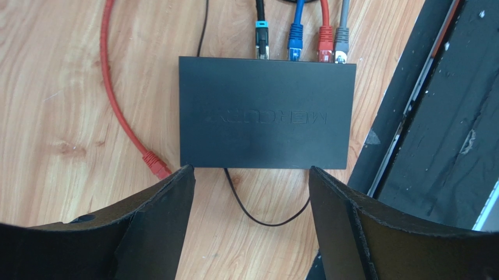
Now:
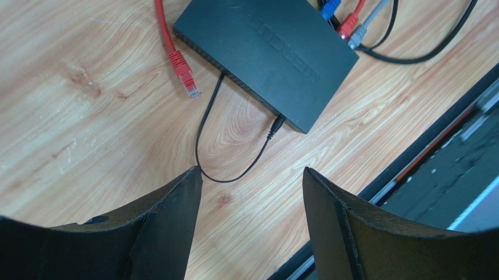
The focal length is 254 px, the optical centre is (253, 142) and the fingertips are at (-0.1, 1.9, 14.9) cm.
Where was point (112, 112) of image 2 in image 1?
[102, 160]
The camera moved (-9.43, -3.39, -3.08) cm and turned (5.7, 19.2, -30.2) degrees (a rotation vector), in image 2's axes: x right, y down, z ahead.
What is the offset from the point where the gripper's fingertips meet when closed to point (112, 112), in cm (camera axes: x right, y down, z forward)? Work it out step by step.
Match in image 1: (102, 160)
Lens distortion: small
Without the rotation = (102, 160) rotated by (-5.7, -19.2, 30.2) degrees = (-34, 64)
Shift in x = -34 − 112 = -146 px
Pixels from centre = -34 − 253 = -287 px
Depth = (focal length × move right − pixels from centre × move ahead) ÷ shift = (254 × (-9.43) − (-287) × (-3.08)) ÷ (-146) = (-2395.22 − 883.96) ÷ (-146) = -3279.18 ÷ (-146) = 22.5 cm
Right of the camera = (x − centre x) × depth ÷ focal length = (112 − 253) × 22.5 ÷ 254 = -12.5 cm
Down from the camera = (y − centre y) × depth ÷ focal length = (112 − 142) × 22.5 ÷ 254 = -2.7 cm
From the fingertips = (right, down, depth) − fingertips = (-12.5, -2.7, 22.5) − (-0.1, 1.9, 14.9) = (-12.4, -4.6, 7.6) cm
Between the fingers? no
